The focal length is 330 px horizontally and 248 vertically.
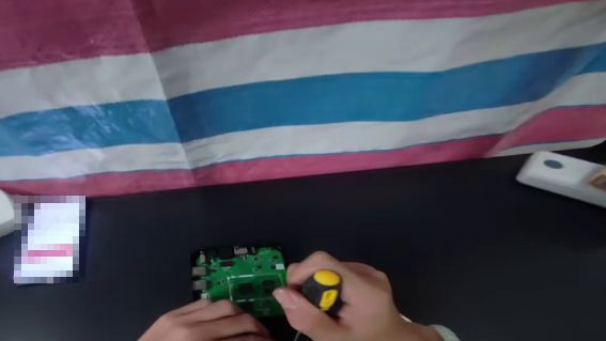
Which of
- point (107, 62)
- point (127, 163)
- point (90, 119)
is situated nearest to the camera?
point (107, 62)

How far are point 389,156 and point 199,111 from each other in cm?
27.6

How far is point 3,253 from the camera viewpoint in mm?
330

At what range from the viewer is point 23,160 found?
1.162 ft

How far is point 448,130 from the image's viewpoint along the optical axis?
18.57 inches

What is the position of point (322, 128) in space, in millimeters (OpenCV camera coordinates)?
(18, -63, 427)

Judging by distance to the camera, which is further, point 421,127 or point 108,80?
point 421,127

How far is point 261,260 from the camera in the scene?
360mm

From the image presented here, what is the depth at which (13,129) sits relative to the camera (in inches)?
12.17

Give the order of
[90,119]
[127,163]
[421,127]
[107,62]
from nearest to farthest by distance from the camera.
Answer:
[107,62], [90,119], [127,163], [421,127]

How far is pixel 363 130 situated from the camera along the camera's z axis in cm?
43.8

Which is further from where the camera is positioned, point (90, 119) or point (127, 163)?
point (127, 163)

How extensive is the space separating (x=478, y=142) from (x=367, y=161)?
144 millimetres

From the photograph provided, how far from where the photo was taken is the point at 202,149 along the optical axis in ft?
1.337

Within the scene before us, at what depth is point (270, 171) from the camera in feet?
1.559

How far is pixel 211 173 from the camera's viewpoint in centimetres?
45.2

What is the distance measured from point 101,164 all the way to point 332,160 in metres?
0.306

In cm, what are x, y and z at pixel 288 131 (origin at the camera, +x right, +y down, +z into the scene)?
(-2.0, -6.0, 42.2)

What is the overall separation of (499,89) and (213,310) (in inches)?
16.44

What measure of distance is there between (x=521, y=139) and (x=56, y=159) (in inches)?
25.16

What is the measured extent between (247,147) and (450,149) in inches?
11.10

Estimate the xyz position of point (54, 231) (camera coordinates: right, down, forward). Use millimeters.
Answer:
(-311, 98, 356)

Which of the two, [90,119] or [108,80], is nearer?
[108,80]
